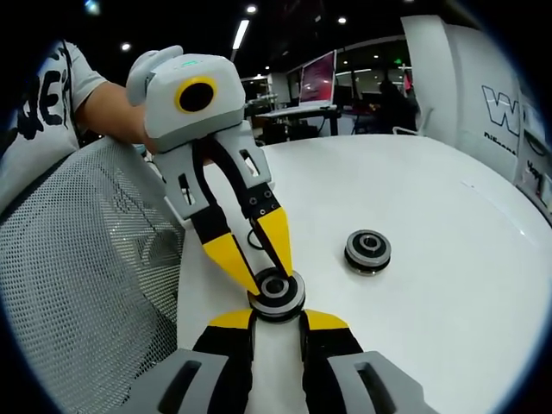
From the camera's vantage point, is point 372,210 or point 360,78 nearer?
point 372,210

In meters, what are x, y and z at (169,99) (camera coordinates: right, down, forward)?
(-0.059, -0.066, 0.070)

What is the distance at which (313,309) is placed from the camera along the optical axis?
0.123m

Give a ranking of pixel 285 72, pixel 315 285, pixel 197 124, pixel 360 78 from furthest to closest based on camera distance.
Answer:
pixel 285 72 > pixel 360 78 > pixel 315 285 > pixel 197 124

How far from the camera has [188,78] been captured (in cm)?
6.7

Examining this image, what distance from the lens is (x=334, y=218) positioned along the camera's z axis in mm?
207

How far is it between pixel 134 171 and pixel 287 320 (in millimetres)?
261

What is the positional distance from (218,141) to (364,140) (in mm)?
601

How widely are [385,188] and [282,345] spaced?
0.873 ft

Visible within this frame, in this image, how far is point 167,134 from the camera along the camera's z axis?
8.4 centimetres

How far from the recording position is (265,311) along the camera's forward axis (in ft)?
0.363

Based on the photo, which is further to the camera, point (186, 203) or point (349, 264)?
point (349, 264)

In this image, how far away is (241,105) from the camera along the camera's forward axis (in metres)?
0.097

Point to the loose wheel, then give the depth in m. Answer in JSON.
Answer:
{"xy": [368, 250], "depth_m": 0.134}

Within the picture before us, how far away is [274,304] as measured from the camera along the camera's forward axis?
11.3 cm

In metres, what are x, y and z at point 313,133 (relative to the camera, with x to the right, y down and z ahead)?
(0.455, -1.110, 2.091)

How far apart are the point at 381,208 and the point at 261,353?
21.4 cm

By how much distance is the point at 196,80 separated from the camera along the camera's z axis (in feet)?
0.227
